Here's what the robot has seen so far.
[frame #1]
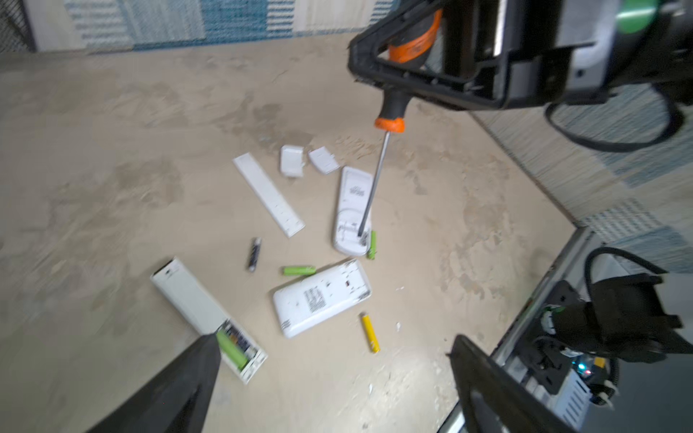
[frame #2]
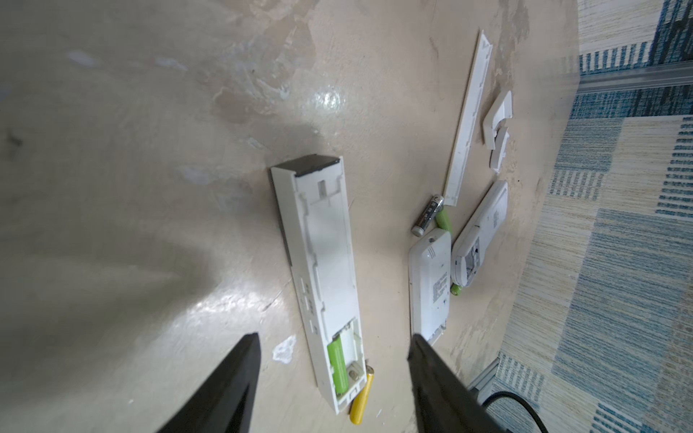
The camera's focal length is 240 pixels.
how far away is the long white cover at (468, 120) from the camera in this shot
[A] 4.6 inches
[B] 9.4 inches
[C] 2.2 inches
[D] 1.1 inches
[B]

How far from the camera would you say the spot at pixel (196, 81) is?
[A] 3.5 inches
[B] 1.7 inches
[A]

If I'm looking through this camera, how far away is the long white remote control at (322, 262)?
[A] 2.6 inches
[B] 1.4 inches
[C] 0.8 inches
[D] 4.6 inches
[D]

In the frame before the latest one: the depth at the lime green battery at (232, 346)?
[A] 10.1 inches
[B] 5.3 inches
[A]

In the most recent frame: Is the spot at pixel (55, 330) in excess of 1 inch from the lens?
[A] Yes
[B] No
[A]

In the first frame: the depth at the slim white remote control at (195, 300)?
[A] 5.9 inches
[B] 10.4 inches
[B]

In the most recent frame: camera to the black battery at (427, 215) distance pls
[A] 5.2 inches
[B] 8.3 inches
[B]

